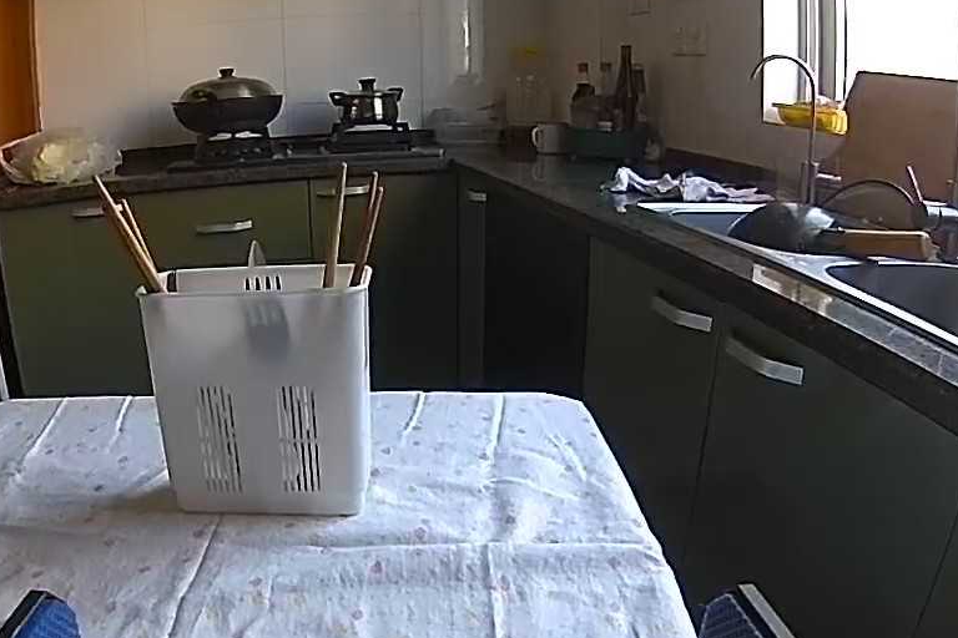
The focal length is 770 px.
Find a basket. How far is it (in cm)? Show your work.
Position in the image: (258, 353)
Opposite edges: (153, 387), (369, 389)
Span in pixels = √((369 − 153)² + (389 − 387)²) = 216 px
Real span ≈ 13.9 cm
Depth = focal length × real span ÷ span in pixels = 770 × 13.9 ÷ 216 = 49.6 cm
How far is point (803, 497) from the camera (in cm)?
69.0
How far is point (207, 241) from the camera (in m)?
1.972
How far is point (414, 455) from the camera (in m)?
0.589
